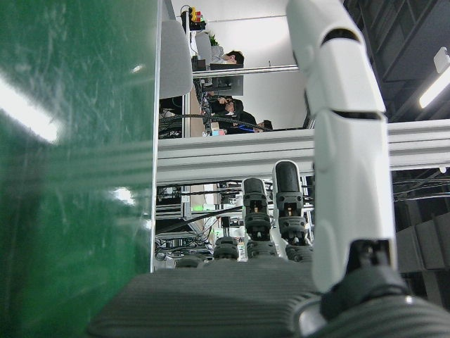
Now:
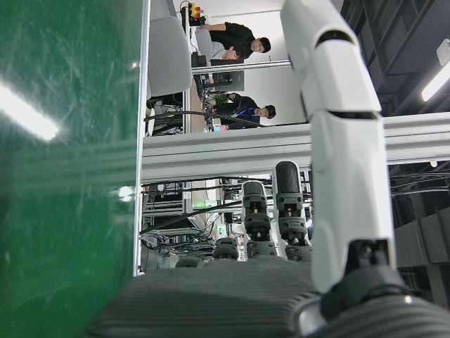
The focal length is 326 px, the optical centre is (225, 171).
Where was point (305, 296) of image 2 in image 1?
on the gripper
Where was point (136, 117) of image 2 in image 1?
[147, 120]
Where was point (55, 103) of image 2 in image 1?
[77, 104]
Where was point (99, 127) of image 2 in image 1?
[115, 129]
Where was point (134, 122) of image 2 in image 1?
[146, 124]
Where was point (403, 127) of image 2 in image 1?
[409, 133]
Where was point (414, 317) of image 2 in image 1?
on the gripper
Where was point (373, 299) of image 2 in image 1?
on the gripper
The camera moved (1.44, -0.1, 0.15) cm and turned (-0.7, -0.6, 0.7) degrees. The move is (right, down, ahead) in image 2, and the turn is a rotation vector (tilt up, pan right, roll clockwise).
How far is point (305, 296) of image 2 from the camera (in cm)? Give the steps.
Same point in image 1: it moves with the camera, so can't triangulate
Estimated depth ≈ 9.3 cm
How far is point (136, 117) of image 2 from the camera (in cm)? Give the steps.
Same point in image 1: (147, 120)
Lens distortion: small
Without the rotation = (147, 120) rotated by (0.7, 0.6, -0.7) degrees = (150, 117)
Parallax in x = 150 - 136 = 14 px
Pixels from centre = 150 - 225 = -75 px
Depth = (focal length · move right - pixels from centre · move ahead) / parallax = (326 · 1.44 - (-75) · 0.15) / 14 = (469.44 - (-11.25)) / 14 = 480.69 / 14 = 34.3 cm
